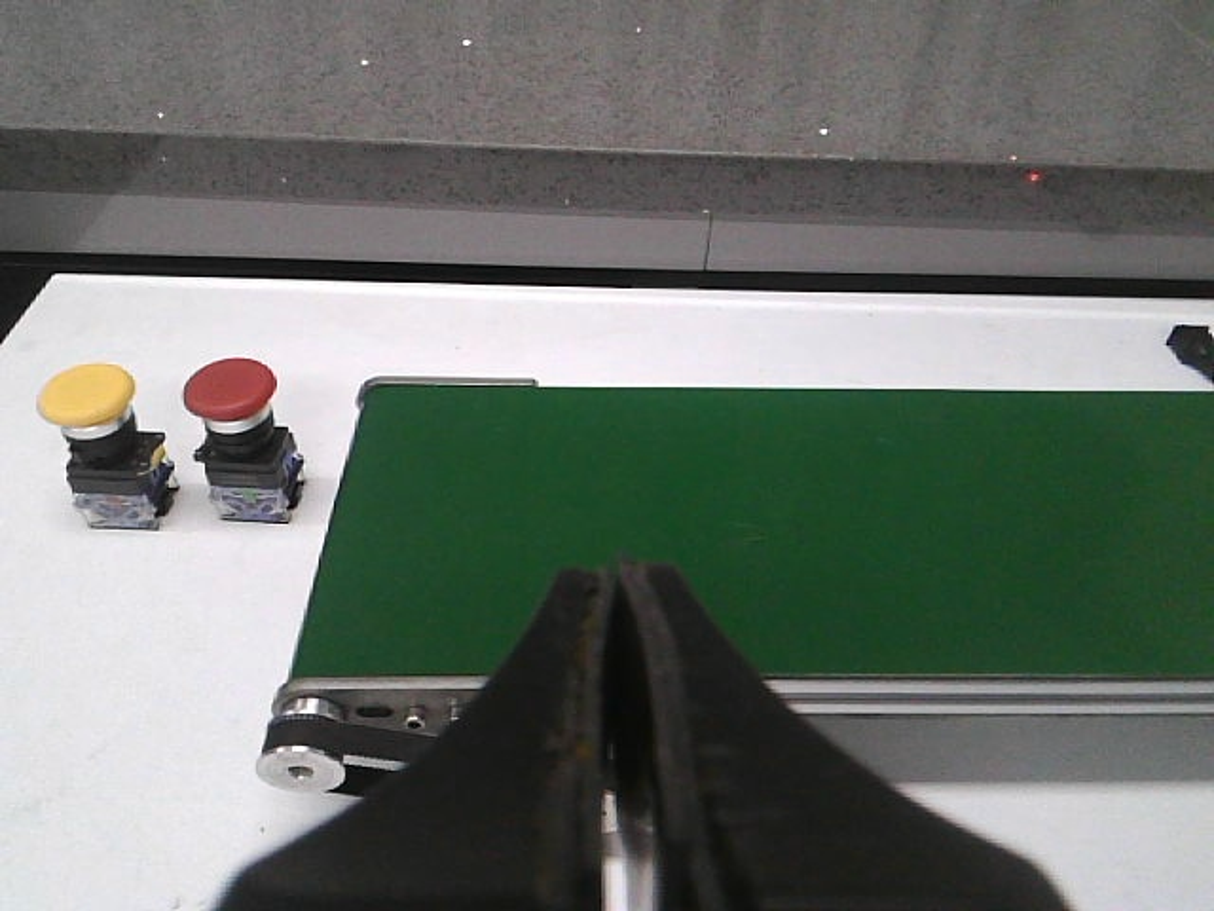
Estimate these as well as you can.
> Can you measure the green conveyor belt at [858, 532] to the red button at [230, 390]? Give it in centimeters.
26.9
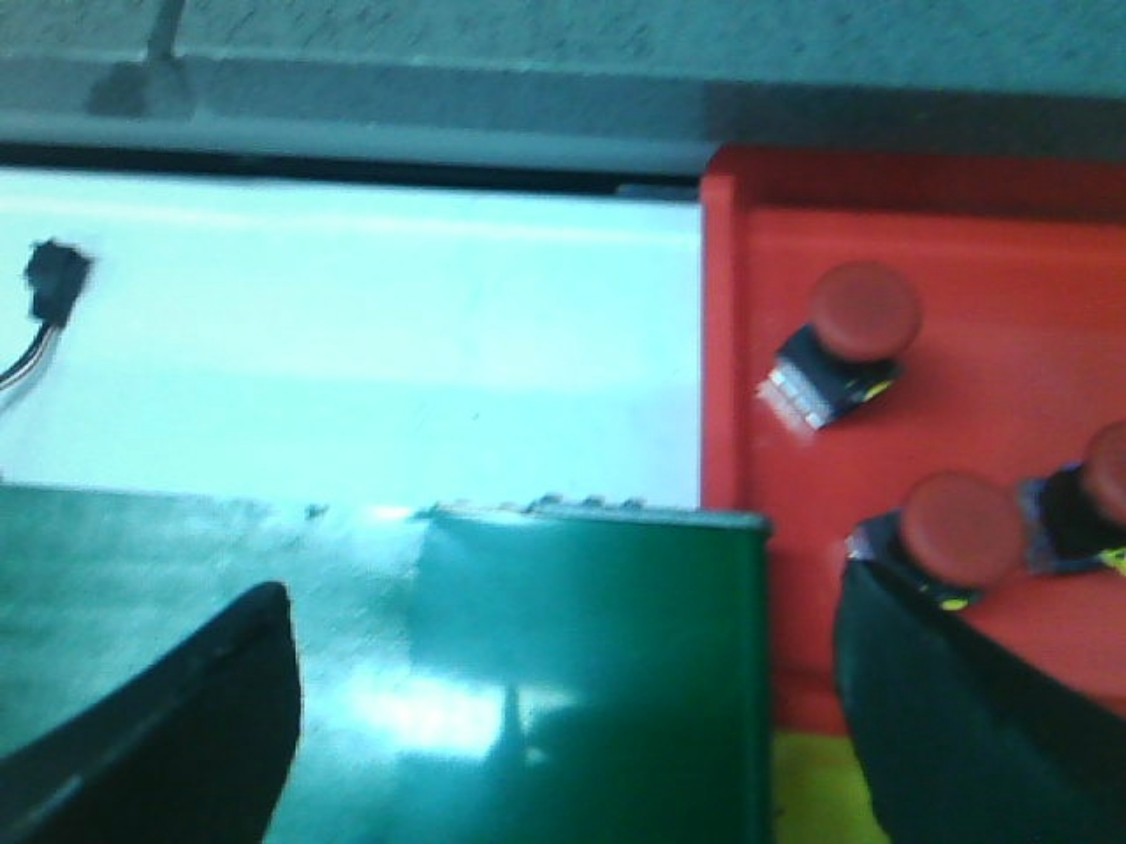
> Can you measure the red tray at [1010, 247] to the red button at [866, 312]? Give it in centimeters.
13.8
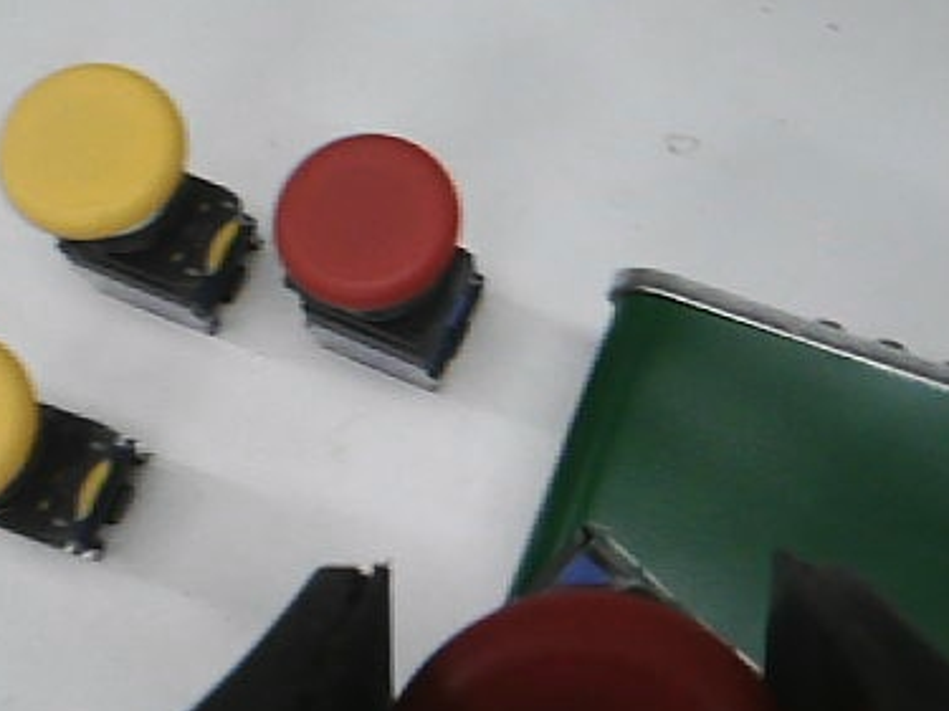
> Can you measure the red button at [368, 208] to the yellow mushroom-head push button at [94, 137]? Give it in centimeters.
5.8
